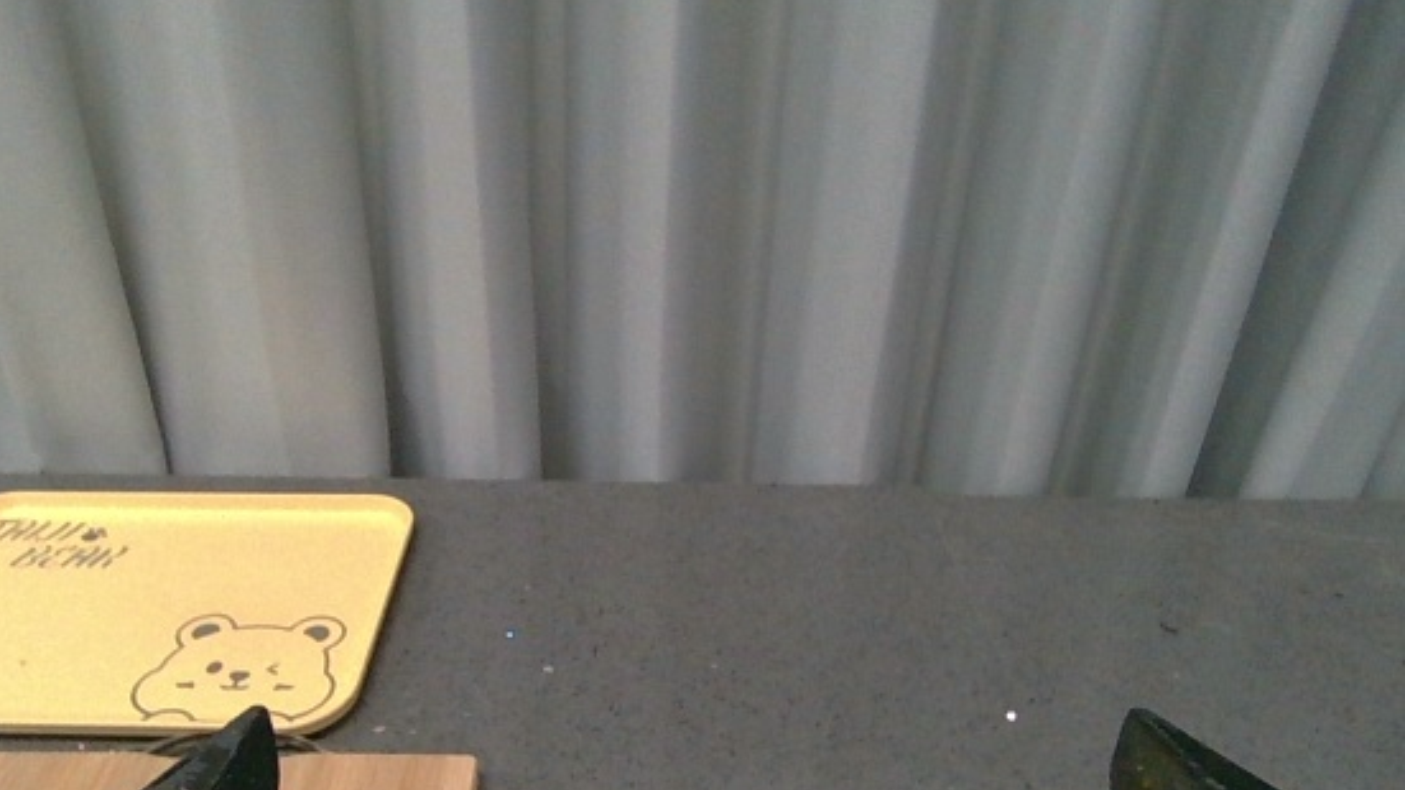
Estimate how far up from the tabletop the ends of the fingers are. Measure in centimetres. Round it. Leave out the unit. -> 28
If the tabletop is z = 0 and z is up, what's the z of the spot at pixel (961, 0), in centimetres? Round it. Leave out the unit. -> 32
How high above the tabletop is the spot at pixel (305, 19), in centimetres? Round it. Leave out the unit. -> 31
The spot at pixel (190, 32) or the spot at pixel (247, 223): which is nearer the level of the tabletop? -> spot at pixel (247, 223)
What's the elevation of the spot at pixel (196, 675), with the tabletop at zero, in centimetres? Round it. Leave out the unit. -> 0
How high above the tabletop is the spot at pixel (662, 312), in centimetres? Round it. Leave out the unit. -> 13
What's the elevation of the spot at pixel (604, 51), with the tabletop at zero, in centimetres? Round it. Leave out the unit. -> 29
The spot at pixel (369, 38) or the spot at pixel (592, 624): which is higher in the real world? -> spot at pixel (369, 38)
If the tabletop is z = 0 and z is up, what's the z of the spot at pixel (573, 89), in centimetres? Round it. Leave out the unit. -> 26
